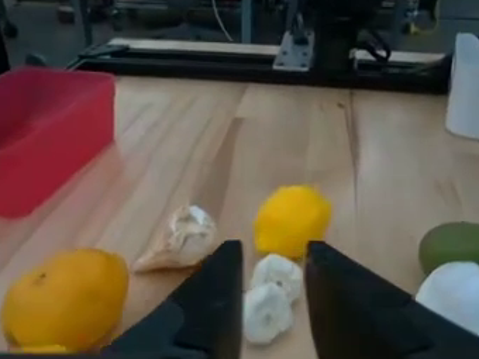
Which way would you flick the yellow fruit at <292, 221>, right or left from the camera's view, to shrink its gap to the orange fruit at <66, 297>? Format: JSON
=> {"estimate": "left"}
Poking the orange fruit at <66, 297> so it drifts toward the yellow fruit at <292, 221>: right or left side, as the camera sees it? Format: JSON
=> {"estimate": "left"}
If the photo were rotated 90 degrees clockwise, which would be further right: the yellow fruit at <292, 221> or the orange fruit at <66, 297>? Format: JSON
=> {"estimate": "the yellow fruit"}
